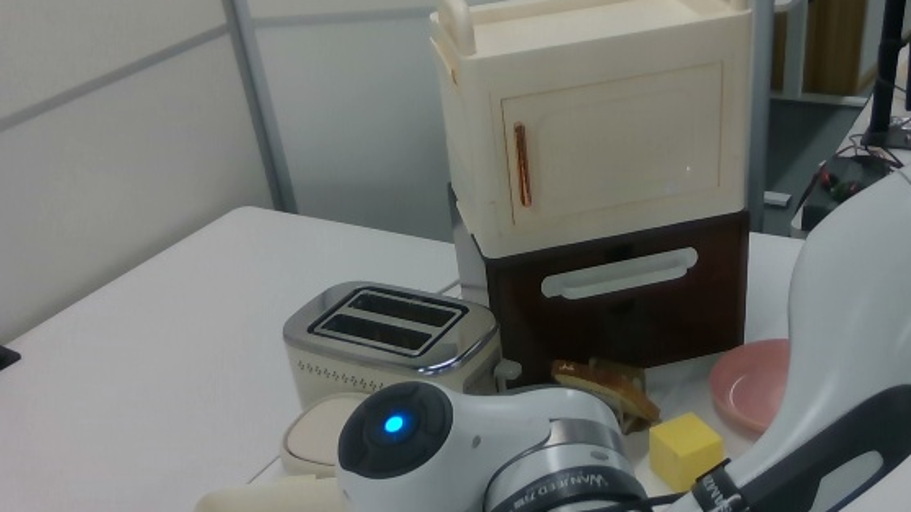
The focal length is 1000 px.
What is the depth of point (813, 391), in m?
0.507
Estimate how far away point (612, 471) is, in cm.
57.2
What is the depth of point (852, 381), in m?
0.499
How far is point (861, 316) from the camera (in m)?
0.506
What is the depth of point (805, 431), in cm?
50.3
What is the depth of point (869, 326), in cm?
50.3
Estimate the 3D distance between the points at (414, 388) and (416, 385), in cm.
0.3
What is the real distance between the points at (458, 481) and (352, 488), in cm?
5.9
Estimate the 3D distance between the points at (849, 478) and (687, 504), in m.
0.083
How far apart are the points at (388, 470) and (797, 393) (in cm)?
22.1
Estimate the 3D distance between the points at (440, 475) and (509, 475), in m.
0.047
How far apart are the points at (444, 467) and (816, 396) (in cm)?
20.2
